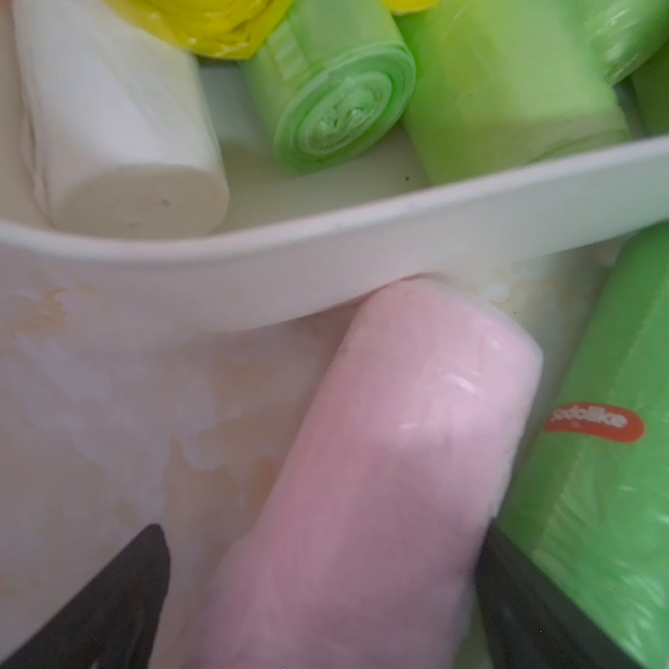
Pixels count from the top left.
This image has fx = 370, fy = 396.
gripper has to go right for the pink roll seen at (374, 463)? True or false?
True

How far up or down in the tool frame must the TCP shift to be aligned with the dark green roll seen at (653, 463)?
Up by 21 mm

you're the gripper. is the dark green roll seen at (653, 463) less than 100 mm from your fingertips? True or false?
True

